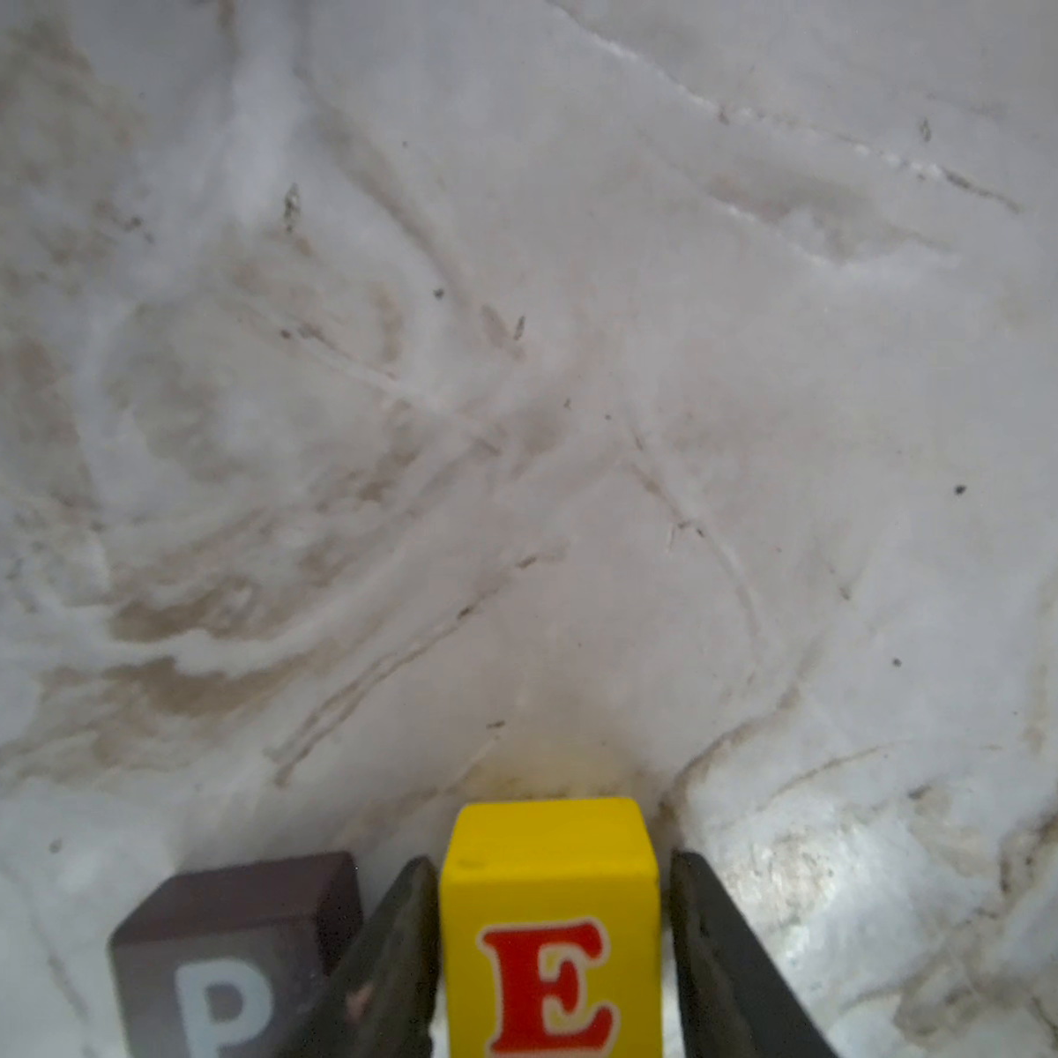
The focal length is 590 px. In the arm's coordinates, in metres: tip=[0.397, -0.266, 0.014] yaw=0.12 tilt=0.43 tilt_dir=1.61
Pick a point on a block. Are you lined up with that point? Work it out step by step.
Block: at (549, 875)
Spot straight below the gripper: (561, 886)
Error right in the image ≈ -0.002 m
Error up in the image ≈ 0.012 m
Image right, in the arm's axes = (cos(yaw), sin(yaw)) = (cos(0.12), sin(0.12)) = (0.993, 0.120)
Image up, in the arm's axes = (-sin(yaw), cos(yaw)) = (-0.120, 0.993)
Move = error right × image right + error up × image up = -0.002 × (0.993, 0.120) + 0.012 × (-0.120, 0.993) = (-0.003, 0.012) m
Target = tip + move = (0.397, -0.266) + (-0.003, 0.012) = (0.394, -0.254) m
Length of the move = √((-0.003)² + 0.012²) = 0.012 m
Lined up (within 0.02 m)? 0.012 < 0.02, so yes
